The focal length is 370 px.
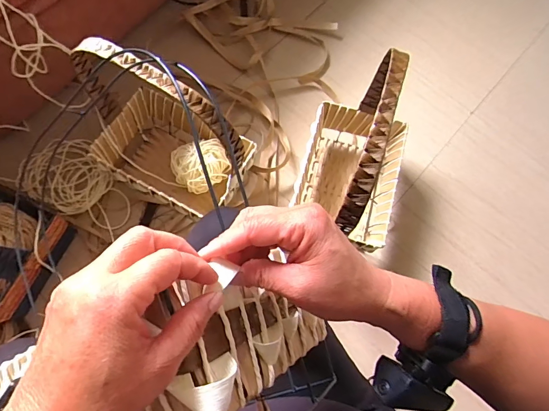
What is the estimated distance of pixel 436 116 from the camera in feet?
3.722

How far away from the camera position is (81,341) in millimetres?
176

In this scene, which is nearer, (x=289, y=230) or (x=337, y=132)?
(x=289, y=230)

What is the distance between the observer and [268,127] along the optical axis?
1069 mm

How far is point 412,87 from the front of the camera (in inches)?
46.36

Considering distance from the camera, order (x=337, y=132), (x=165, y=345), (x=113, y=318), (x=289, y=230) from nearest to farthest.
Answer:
(x=113, y=318), (x=165, y=345), (x=289, y=230), (x=337, y=132)

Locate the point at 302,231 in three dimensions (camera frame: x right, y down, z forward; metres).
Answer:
(0.019, 0.017, 0.247)

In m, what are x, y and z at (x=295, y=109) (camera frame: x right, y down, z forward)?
(0.064, -0.296, 1.127)

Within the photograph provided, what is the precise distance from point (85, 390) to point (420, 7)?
5.135ft

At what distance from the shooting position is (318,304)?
0.250 meters

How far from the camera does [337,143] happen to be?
42.94 inches

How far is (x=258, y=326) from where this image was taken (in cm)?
29.7

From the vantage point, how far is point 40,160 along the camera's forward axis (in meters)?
1.019

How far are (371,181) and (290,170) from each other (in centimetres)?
45.6

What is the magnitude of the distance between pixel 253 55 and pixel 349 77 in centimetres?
30.9

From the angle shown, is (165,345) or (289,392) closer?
(165,345)

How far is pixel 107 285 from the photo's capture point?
0.607 ft

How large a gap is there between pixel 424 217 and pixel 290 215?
0.902 m

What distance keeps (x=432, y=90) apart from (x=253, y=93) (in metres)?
0.557

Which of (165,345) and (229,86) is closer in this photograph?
(165,345)

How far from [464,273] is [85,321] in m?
1.039

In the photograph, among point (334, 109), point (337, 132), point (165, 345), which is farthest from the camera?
point (337, 132)

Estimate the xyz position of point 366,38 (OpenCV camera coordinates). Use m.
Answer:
(0.318, -0.579, 1.266)
